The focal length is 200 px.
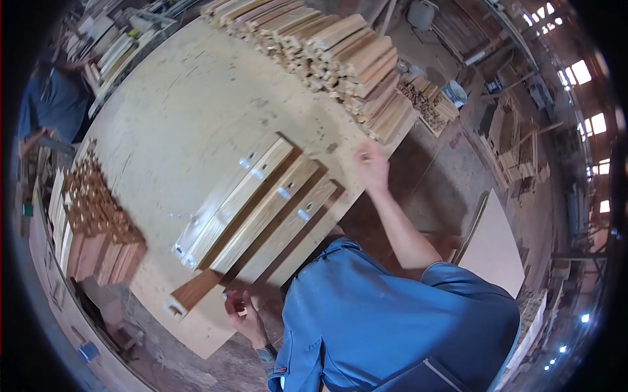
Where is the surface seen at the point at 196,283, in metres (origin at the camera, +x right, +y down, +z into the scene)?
(-0.269, 0.209, 0.346)

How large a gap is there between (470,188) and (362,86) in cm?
203.0

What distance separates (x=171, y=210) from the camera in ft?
1.607

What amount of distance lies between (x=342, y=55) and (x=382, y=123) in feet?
0.822

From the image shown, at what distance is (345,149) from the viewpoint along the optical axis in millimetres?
610

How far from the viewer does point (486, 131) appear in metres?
1.864

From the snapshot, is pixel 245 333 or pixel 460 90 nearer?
pixel 245 333

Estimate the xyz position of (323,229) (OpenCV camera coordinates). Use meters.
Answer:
(0.013, 0.116, 0.563)

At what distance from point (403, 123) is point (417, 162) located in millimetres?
1190

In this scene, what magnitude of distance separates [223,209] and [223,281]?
223 millimetres

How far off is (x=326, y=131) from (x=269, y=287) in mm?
501

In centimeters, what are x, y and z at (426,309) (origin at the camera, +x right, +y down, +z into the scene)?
(12.6, 14.2, 17.8)

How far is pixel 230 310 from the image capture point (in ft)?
1.200

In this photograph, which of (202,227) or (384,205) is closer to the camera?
(384,205)

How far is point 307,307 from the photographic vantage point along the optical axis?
1.114 feet

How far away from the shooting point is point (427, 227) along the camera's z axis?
159.2cm

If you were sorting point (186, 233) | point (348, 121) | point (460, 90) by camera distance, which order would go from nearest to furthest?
1. point (186, 233)
2. point (348, 121)
3. point (460, 90)

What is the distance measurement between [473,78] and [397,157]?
2.332m

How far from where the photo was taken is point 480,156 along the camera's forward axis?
6.249 feet

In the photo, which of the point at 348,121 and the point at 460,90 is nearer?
the point at 348,121

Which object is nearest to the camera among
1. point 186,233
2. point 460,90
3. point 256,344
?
point 256,344

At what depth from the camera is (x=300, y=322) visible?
0.315m

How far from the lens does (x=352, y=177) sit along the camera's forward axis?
600 millimetres
